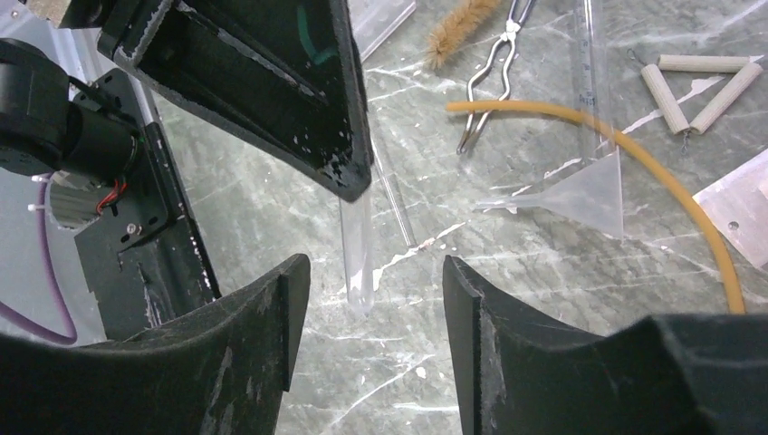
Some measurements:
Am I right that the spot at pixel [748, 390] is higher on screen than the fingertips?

No.

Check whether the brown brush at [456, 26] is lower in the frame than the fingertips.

No.

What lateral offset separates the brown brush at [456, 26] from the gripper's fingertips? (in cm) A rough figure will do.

Right by 6 cm.

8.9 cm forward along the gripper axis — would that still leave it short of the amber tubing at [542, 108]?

Yes.

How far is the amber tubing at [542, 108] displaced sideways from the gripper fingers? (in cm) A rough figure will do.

Right by 12 cm.

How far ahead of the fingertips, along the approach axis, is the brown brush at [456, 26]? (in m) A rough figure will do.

About 0.25 m.

